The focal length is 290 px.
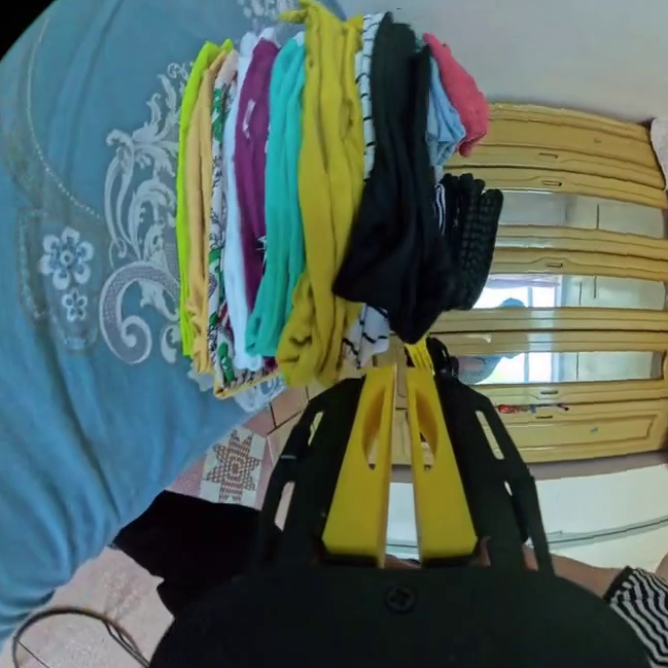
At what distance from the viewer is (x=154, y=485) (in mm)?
275

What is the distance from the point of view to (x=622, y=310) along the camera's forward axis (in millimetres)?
1224

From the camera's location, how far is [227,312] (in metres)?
0.33

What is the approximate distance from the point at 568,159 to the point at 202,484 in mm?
2668

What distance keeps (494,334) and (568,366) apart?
60.1 centimetres

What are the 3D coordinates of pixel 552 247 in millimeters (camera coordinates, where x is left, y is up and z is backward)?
(-1266, 580, -1379)

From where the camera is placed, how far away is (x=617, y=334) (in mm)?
1254

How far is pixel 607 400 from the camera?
1.34 m

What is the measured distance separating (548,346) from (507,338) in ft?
0.92

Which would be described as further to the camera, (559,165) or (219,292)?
(559,165)

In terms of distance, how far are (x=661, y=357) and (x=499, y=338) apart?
1318 mm

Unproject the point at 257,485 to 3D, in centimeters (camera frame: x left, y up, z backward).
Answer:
(48.3, -85.5, -154.1)

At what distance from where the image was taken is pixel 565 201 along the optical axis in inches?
51.45

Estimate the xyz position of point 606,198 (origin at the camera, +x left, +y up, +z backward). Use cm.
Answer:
(-158.5, 94.5, -115.4)

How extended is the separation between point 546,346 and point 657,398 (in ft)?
3.52

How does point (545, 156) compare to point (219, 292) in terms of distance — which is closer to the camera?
point (219, 292)

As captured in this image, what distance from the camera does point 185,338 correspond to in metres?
0.32

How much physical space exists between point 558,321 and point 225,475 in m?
2.10

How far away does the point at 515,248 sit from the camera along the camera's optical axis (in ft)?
4.81

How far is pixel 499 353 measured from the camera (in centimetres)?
157.5

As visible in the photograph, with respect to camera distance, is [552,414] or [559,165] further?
[552,414]
